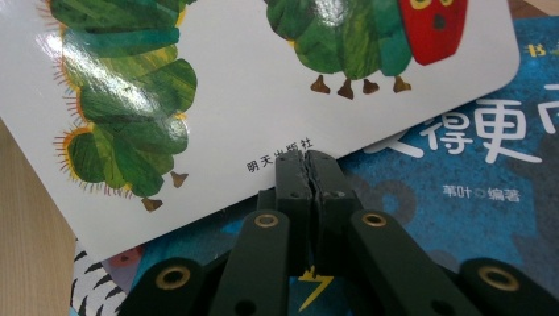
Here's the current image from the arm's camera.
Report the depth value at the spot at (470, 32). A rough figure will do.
~9 centimetres
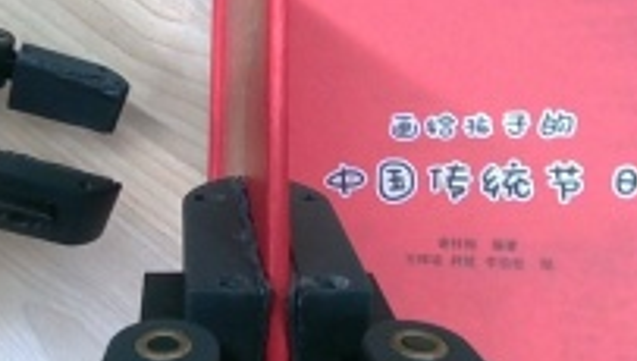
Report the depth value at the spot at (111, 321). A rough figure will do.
~25 centimetres
